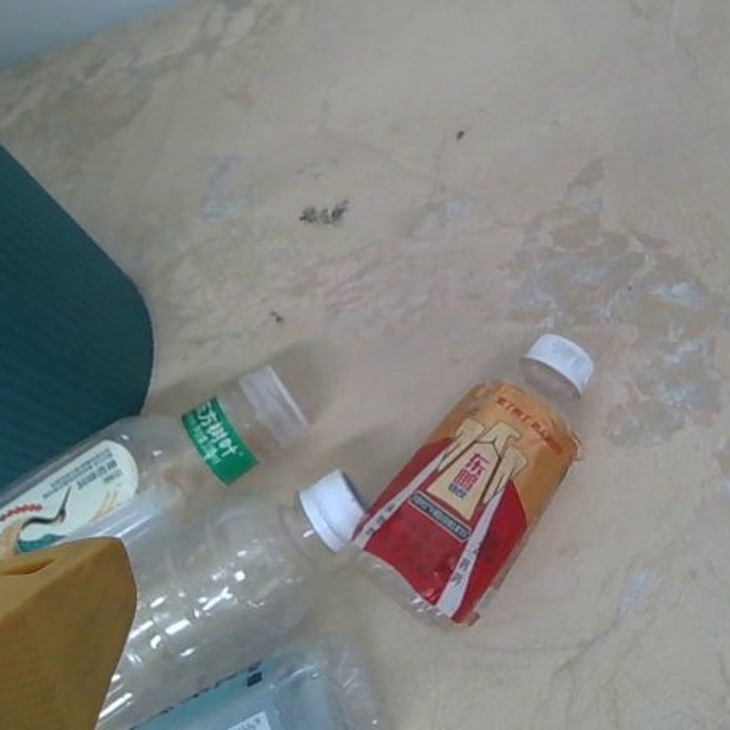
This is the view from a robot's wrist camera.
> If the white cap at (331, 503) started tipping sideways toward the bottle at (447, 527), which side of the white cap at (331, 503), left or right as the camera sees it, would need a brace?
right
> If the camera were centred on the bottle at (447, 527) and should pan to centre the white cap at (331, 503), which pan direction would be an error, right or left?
right
